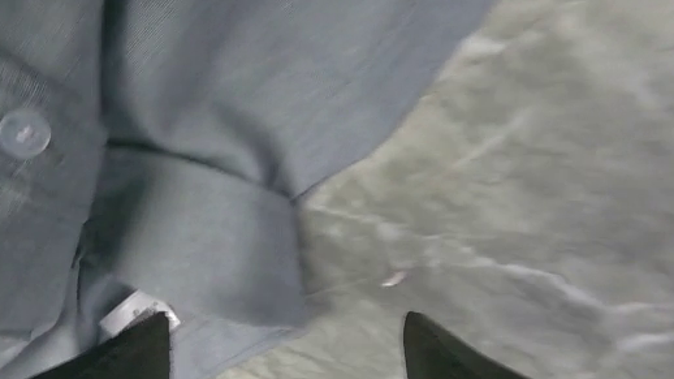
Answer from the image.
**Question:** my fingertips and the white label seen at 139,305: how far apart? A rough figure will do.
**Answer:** Around 10 cm, I'd say.

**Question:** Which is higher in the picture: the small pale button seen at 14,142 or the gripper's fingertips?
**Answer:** In the picture, the small pale button seen at 14,142 appears higher than the gripper's fingertips.

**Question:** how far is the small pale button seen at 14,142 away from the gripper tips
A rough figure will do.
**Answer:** The fingertips are 9 cm from the small pale button seen at 14,142.

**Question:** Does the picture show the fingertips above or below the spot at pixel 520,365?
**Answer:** In the picture, the fingertips are above the spot at pixel 520,365.

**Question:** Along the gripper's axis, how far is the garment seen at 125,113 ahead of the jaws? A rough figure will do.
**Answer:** Estimated 5 cm.

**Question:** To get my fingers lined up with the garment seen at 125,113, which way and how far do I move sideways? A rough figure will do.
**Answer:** Maybe 5 cm to the left.

